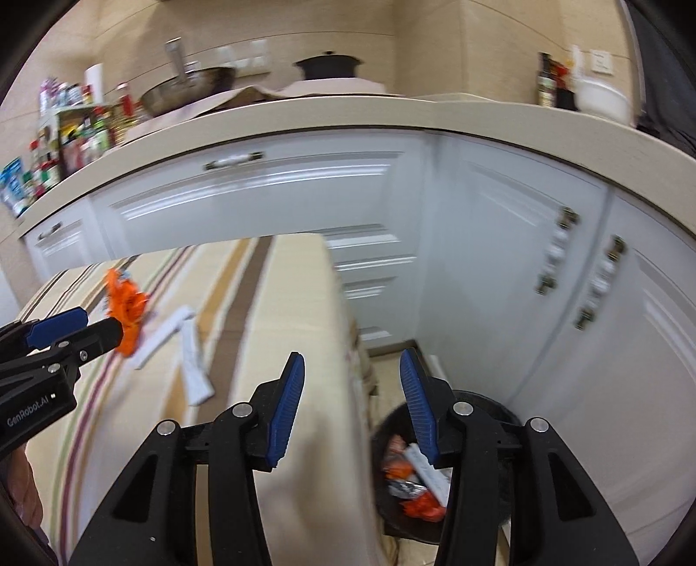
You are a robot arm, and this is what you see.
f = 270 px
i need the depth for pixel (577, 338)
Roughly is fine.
24 cm
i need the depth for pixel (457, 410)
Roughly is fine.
7 cm
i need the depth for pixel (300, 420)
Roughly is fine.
16 cm
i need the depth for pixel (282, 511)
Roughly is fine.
11 cm
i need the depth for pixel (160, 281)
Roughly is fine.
31 cm
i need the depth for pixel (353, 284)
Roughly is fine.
67 cm
